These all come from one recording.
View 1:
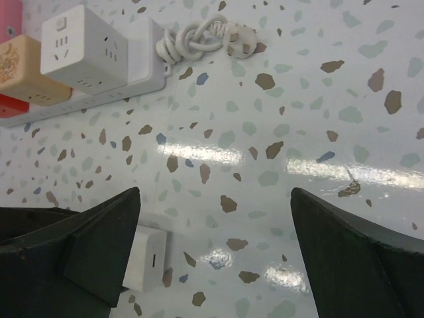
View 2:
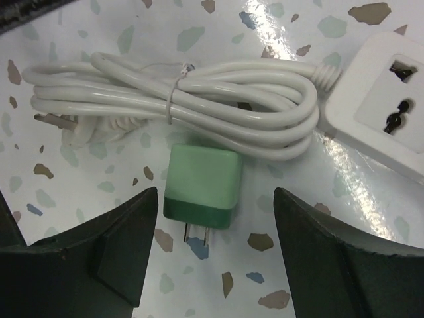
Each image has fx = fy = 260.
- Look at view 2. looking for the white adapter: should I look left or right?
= right
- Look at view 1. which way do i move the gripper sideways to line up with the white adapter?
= left
